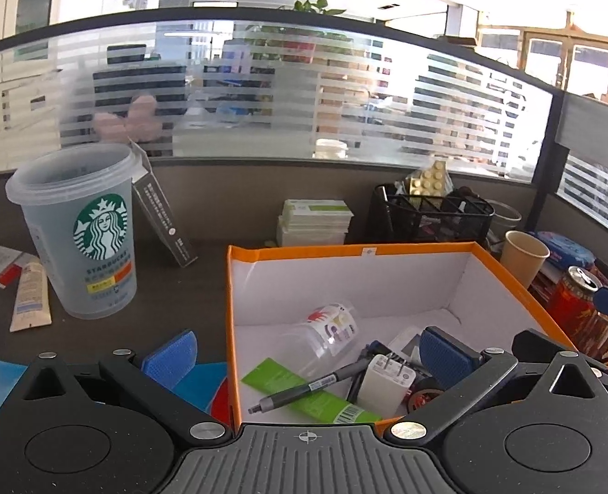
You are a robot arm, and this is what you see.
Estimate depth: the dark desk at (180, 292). 40.6 centimetres
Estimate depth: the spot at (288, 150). 48.5 centimetres
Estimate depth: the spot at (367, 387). 27.1 centimetres
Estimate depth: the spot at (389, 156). 51.9 centimetres
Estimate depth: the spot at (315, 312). 33.0 centimetres
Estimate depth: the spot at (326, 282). 35.3 centimetres
